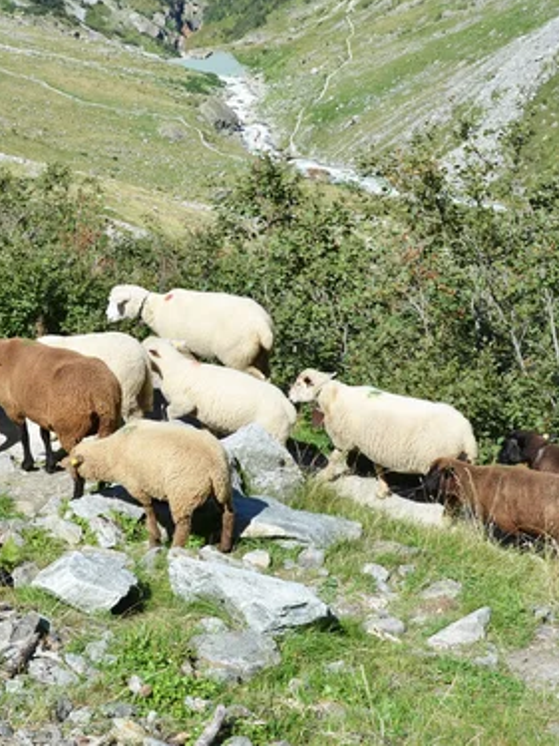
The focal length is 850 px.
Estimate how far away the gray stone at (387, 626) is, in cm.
728.5
